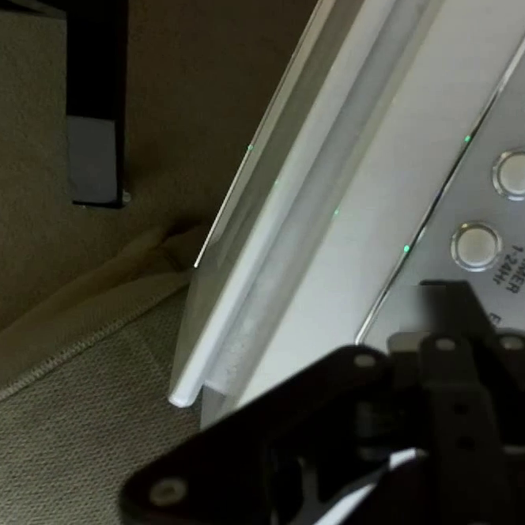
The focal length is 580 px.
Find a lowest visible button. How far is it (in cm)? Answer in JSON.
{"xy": [476, 247], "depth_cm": 18.2}
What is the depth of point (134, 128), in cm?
99.5
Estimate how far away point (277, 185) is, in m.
0.201
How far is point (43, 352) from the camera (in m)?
0.359
